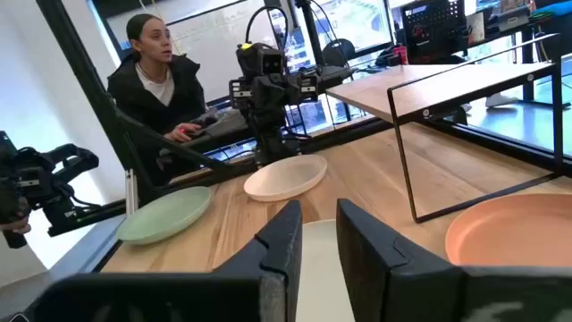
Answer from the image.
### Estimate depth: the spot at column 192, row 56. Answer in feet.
10.4 ft.

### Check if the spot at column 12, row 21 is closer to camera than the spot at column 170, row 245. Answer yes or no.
No.

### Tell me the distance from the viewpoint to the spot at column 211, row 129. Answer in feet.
4.0 ft.

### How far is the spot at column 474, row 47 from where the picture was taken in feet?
7.7 ft.

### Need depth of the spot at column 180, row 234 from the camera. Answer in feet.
1.8 ft.

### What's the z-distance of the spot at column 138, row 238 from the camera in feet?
1.8 ft.

